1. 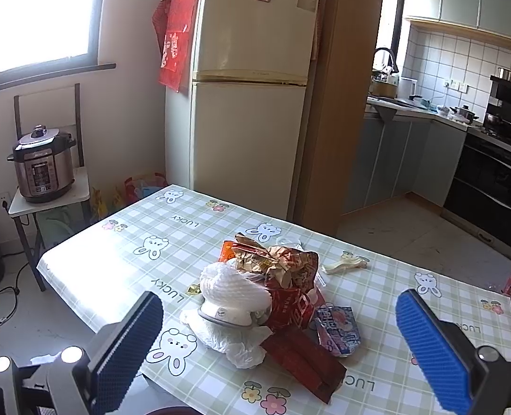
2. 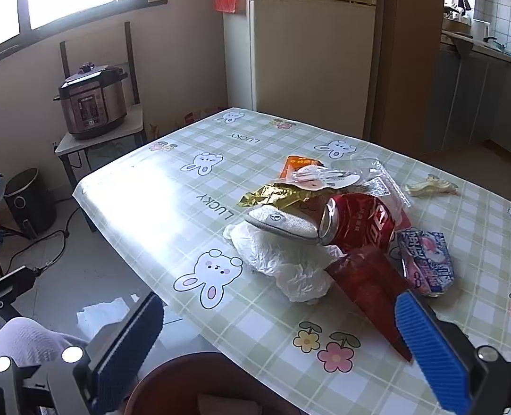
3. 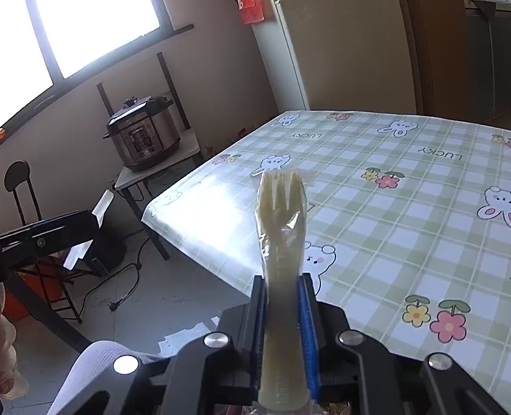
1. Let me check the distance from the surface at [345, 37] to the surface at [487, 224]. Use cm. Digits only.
77.5
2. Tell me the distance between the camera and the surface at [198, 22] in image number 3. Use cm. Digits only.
120.0
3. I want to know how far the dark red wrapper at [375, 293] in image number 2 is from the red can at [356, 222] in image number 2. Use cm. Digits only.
11.2
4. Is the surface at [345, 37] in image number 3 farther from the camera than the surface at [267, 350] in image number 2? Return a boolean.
True
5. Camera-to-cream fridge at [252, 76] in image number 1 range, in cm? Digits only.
97.0
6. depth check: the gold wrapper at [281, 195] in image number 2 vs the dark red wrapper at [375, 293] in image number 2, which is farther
gold wrapper
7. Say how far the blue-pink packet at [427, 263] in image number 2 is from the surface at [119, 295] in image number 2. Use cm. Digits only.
98.2
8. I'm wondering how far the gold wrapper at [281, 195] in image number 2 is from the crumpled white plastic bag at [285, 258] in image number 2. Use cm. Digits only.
12.0
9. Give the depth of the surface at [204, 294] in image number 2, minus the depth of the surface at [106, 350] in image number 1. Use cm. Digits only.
29.7
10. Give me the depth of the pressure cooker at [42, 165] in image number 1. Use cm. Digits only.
89.0
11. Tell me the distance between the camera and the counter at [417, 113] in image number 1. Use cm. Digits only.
171.7
